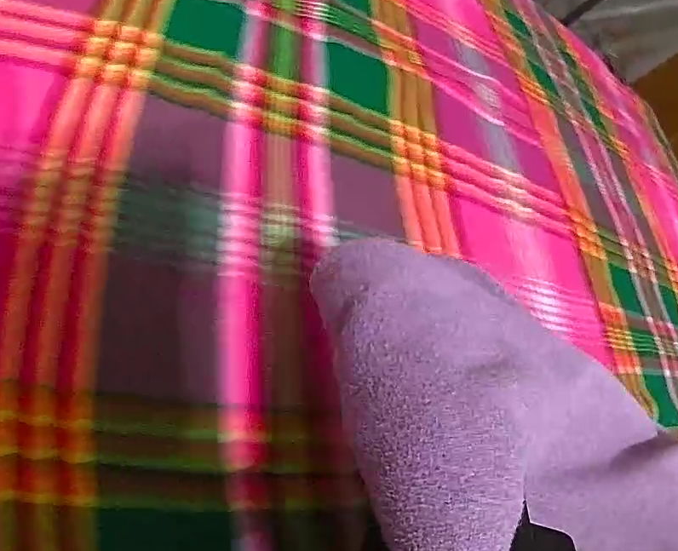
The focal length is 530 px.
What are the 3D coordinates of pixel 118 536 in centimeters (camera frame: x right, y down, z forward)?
(-5.6, 5.8, 10.6)

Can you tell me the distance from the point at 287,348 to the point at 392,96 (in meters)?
0.148

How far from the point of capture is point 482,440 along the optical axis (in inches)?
3.75

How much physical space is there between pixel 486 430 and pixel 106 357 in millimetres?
95

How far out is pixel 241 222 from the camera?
168 mm

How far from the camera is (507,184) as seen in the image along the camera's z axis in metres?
0.269

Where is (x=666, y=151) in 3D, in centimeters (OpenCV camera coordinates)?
(39.3, -17.0, 55.1)

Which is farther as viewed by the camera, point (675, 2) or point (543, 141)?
point (675, 2)

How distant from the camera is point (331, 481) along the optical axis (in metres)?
0.141

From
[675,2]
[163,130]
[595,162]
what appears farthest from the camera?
[675,2]

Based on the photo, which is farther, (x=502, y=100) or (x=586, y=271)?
(x=502, y=100)

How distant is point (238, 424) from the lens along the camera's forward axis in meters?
0.136

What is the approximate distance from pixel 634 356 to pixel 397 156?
177 mm

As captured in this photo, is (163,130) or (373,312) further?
(163,130)

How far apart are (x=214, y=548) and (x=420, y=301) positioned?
8.0 cm

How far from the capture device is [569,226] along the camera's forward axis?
28.8 centimetres

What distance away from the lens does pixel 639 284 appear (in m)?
0.313

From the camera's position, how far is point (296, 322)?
0.530ft

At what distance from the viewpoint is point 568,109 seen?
0.389 metres

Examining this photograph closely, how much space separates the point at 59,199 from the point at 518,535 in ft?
0.477

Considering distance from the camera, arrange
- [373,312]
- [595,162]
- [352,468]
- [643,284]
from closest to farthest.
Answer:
[373,312], [352,468], [643,284], [595,162]

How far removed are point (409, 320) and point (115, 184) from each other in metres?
0.099

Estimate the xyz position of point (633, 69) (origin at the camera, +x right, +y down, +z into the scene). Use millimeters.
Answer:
(1046, -826, 1660)
